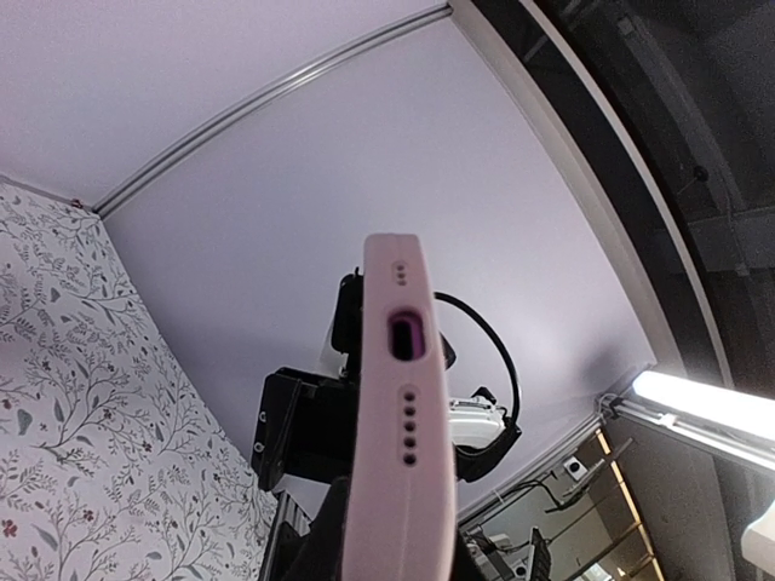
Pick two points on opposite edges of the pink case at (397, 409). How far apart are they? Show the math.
Physical size ~ 1.4 cm
Opposite edges: (359, 406), (447, 413)
Size in the image = sqrt((447 - 359)**2 + (413 - 406)**2) = 88 px
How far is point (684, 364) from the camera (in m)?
2.442
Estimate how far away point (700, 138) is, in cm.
171.6
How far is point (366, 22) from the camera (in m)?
0.772
